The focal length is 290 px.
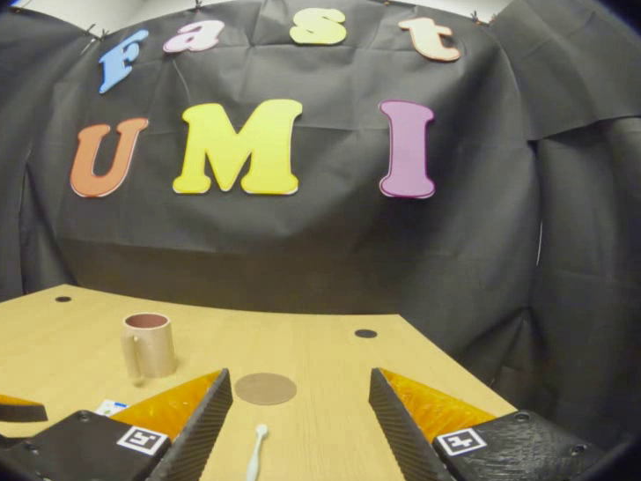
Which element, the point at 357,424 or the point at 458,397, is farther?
the point at 458,397

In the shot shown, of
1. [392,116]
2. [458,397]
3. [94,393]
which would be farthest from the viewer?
[392,116]

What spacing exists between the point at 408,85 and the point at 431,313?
756 mm

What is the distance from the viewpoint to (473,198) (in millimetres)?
696

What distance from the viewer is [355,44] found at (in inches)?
27.97

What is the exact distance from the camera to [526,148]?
0.665m

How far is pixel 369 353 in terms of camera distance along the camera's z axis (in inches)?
20.45

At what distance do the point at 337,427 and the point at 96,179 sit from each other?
1.023 m

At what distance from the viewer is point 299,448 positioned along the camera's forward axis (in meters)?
0.242

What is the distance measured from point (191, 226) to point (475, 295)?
0.824 meters

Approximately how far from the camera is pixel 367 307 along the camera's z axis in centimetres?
75.0

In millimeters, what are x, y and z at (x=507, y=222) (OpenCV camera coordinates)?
(542, -63, 680)

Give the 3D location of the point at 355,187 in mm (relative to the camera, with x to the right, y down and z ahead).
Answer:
(89, -152, 695)

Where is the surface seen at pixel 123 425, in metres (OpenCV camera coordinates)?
(-0.070, 0.076, 0.060)

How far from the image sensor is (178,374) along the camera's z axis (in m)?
0.370

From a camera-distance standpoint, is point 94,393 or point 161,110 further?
point 161,110

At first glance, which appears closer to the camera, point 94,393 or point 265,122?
point 94,393

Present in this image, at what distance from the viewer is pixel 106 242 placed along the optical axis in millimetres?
700

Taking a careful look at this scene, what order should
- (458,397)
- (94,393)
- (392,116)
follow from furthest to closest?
1. (392,116)
2. (458,397)
3. (94,393)

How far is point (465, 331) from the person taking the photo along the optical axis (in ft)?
2.315

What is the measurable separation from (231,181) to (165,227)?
9.44 inches

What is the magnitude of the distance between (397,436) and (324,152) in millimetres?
712

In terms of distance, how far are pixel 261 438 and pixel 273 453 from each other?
1.12 inches
